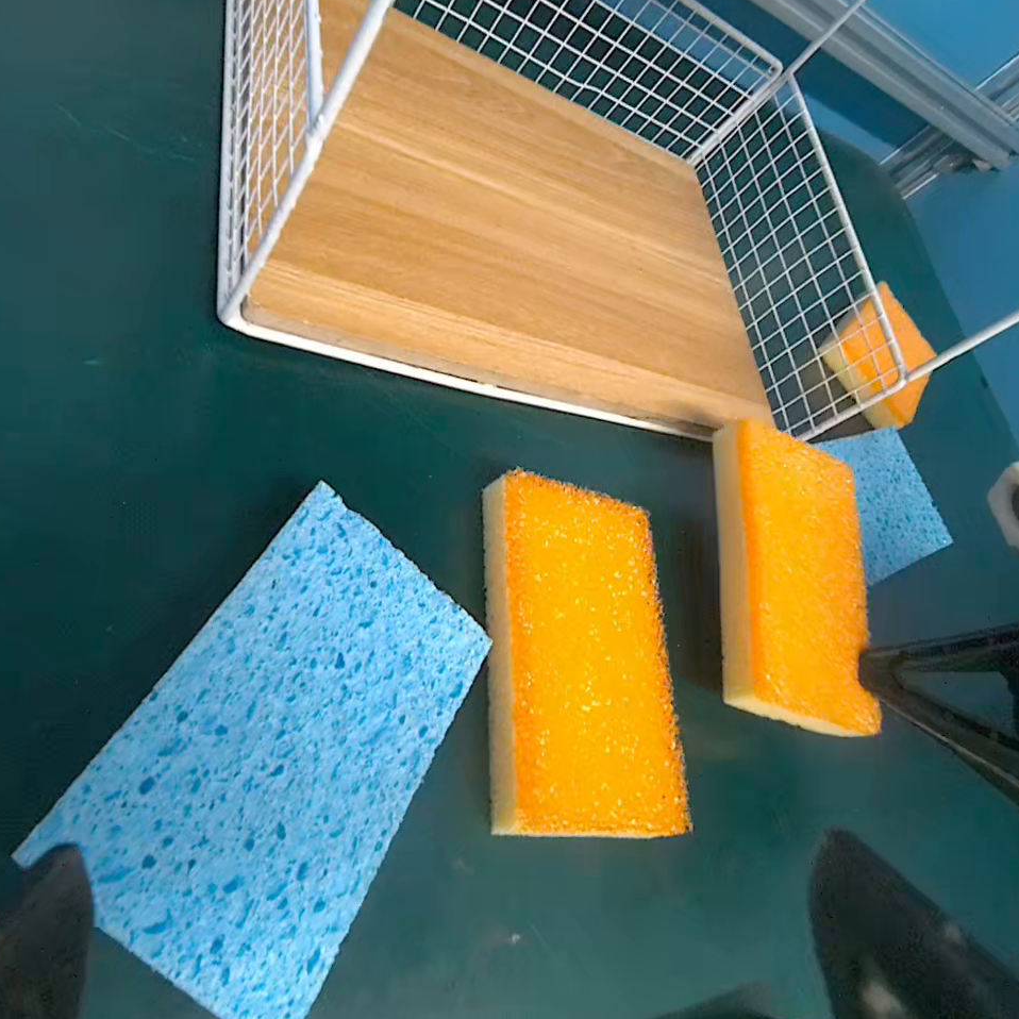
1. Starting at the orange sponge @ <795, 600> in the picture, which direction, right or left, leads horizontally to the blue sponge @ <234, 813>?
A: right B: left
B
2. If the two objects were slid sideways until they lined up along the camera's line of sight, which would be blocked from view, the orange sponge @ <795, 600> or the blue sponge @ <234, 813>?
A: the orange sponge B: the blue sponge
A
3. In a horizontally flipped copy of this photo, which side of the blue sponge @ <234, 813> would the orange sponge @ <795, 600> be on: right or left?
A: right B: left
B
